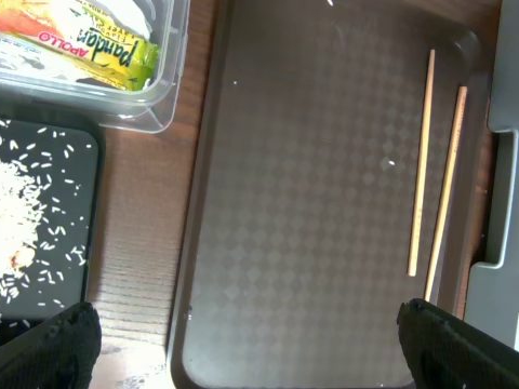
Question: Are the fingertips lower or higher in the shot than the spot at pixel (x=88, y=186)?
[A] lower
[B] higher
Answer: A

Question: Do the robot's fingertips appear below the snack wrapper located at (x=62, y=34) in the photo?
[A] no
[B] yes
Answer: B

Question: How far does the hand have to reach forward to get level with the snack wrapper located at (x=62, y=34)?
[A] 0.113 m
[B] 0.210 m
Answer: B

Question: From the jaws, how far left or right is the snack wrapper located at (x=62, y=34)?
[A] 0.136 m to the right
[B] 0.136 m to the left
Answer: B

